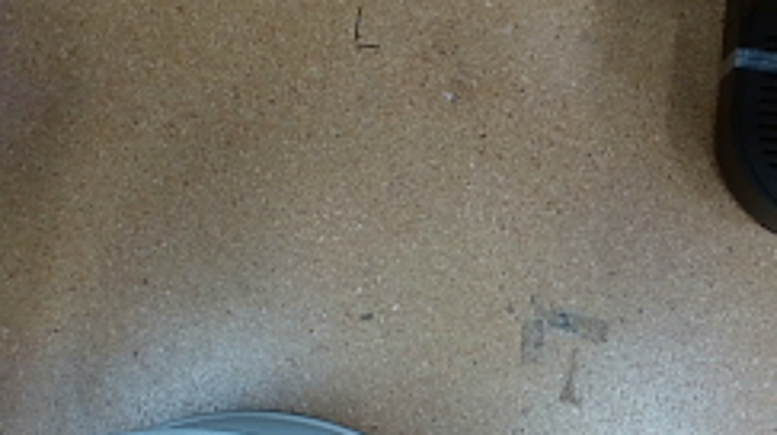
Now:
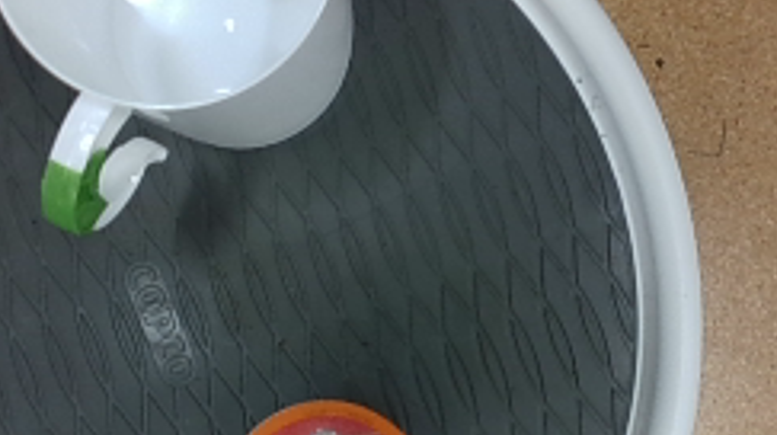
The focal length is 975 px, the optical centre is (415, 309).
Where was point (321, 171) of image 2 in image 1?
out of view
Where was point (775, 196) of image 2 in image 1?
out of view
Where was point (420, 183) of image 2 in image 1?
out of view
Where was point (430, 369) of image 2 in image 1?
out of view
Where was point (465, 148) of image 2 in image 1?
out of view
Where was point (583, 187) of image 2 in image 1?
out of view
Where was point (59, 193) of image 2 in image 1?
out of view
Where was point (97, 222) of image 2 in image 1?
out of view
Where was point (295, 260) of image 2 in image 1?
out of view
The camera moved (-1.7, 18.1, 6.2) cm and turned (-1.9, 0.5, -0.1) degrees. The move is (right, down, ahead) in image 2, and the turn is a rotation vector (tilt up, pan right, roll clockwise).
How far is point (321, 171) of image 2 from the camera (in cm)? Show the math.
Same point in image 1: out of view, so can't triangulate
Depth ≈ 28.1 cm
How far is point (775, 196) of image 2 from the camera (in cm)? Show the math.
Same point in image 1: out of view, so can't triangulate
Depth ≈ 45.4 cm
